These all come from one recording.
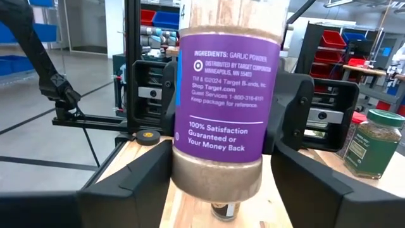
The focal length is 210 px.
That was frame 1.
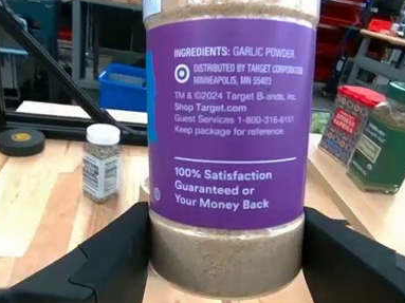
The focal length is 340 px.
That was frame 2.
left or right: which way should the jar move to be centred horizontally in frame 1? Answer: left
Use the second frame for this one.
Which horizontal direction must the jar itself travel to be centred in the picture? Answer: left
